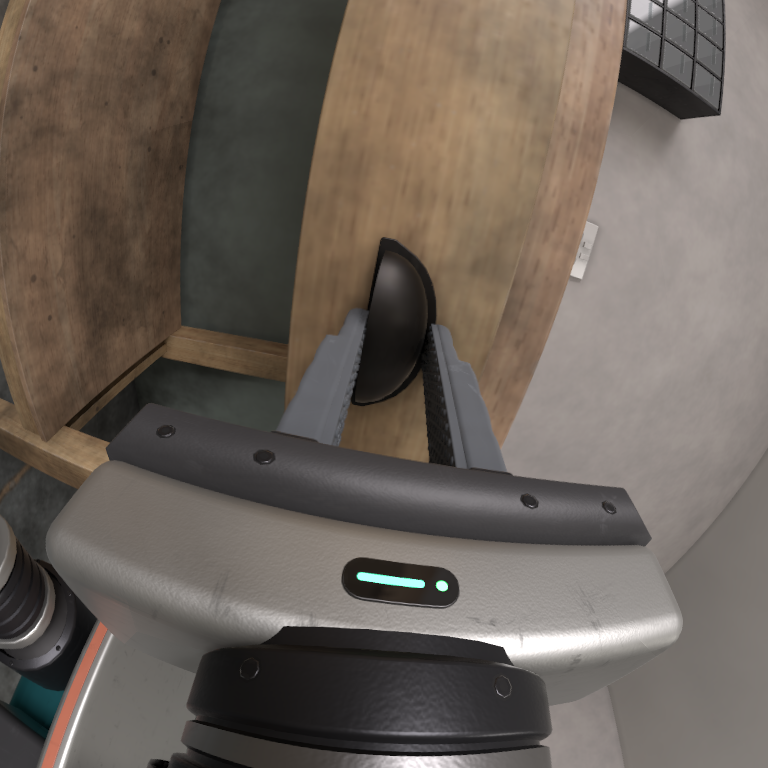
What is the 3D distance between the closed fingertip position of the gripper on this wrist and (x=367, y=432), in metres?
0.071

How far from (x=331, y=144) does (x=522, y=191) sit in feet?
0.331

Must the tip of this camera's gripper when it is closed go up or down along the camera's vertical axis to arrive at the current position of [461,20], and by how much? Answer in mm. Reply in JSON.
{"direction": "up", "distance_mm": 157}

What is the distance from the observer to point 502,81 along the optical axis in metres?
0.134

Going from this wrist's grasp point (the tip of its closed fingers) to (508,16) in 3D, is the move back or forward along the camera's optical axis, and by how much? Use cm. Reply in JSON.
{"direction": "back", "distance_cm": 9.4}

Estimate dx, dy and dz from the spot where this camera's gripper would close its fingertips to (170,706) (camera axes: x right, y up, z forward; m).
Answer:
(-0.278, -0.437, 0.071)

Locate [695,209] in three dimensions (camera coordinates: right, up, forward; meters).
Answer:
(0.855, 0.479, 0.664)

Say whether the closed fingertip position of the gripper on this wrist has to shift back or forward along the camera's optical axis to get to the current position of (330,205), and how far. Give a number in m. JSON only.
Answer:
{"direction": "back", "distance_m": 0.034}

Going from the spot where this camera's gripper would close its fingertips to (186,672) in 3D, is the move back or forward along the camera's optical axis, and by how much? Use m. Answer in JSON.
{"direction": "forward", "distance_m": 0.135}

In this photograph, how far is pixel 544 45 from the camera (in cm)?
11.9

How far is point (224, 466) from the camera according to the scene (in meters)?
0.067

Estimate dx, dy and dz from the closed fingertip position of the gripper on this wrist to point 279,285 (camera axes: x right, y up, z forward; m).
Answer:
(-0.265, 0.216, 0.650)

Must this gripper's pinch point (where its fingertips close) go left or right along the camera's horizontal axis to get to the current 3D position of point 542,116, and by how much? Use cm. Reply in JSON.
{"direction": "right", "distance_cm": 7.5}

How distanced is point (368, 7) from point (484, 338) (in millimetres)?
199

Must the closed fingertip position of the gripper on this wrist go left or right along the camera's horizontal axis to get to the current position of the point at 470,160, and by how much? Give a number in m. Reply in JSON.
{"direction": "right", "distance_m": 0.037}

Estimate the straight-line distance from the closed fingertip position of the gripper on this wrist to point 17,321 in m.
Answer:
0.546

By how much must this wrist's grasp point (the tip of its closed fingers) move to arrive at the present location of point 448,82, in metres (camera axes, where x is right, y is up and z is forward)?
(0.025, 0.123, -0.070)

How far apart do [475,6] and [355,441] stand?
0.908ft

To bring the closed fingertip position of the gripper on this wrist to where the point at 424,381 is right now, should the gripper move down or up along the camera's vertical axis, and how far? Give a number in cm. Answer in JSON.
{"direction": "down", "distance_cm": 2.6}

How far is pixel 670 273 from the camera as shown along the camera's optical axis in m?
0.764
